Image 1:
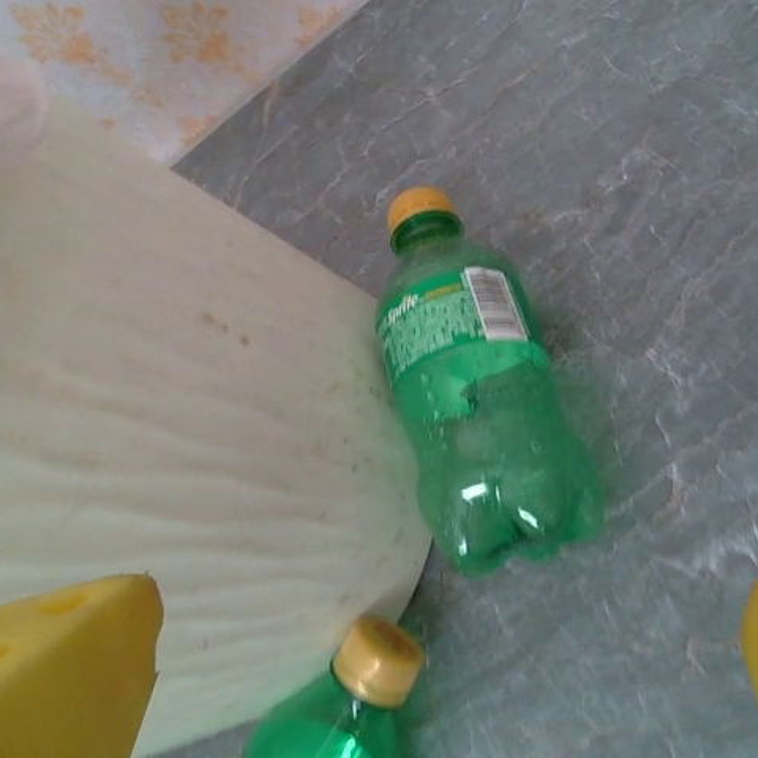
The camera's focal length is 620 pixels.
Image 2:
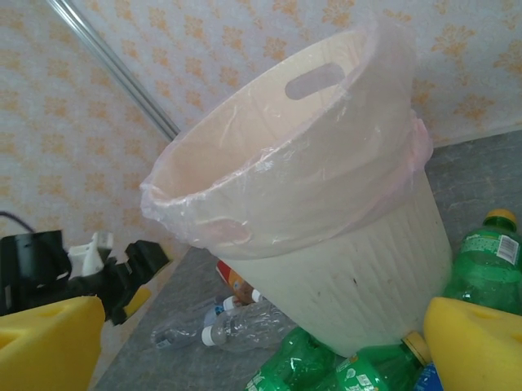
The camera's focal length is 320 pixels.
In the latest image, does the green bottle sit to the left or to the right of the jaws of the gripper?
Right.
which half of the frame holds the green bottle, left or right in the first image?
Right.
